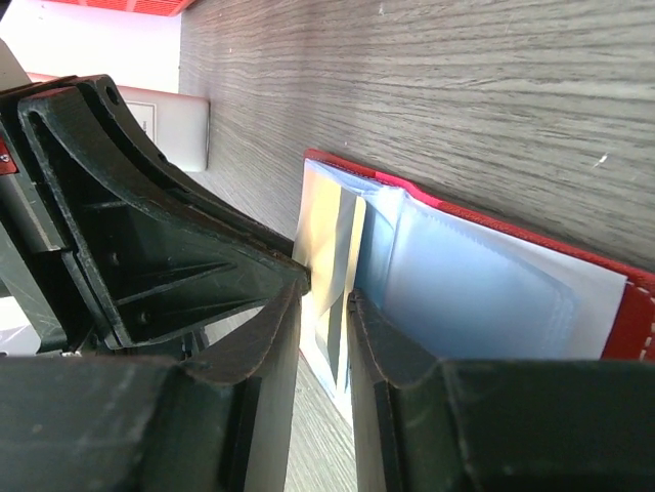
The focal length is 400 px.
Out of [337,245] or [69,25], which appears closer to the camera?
[337,245]

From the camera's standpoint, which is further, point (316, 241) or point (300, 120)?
point (300, 120)

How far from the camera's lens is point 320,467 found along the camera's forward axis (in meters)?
0.20

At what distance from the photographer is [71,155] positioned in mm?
125

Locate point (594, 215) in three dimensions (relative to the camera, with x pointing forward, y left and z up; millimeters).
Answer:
(83, -56, 6)

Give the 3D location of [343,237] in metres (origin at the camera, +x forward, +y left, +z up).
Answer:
(0.151, -0.005, 0.003)

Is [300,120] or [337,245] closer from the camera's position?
[337,245]

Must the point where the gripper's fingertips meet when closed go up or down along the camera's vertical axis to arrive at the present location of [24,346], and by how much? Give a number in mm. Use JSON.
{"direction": "down", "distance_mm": 77}

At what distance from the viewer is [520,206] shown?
0.322 feet

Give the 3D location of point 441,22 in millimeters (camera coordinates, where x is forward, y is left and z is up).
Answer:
(121, -34, 68)

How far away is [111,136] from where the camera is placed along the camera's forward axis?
15.4 cm

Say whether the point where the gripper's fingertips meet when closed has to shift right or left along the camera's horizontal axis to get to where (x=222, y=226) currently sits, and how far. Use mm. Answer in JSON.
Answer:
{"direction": "left", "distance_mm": 41}

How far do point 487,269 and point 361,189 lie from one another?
5.6 centimetres

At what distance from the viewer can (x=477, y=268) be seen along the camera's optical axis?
104 mm

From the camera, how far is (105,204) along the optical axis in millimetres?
141

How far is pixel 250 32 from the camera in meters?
0.28

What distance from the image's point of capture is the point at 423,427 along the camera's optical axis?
0.139 ft

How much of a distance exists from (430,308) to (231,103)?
0.27 m

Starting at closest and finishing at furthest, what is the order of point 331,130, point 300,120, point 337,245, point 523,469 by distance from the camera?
point 523,469, point 337,245, point 331,130, point 300,120

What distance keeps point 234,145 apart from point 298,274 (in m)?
0.19

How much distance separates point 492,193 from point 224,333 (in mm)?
326

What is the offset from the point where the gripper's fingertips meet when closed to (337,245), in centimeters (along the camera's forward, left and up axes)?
(0.5, -0.6, 1.8)

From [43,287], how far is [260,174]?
154mm

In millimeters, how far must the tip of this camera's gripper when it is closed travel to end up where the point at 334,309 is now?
14

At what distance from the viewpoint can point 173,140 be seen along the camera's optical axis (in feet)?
1.27

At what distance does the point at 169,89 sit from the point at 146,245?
0.56 meters

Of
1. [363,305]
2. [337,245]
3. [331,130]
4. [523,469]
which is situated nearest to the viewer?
[523,469]
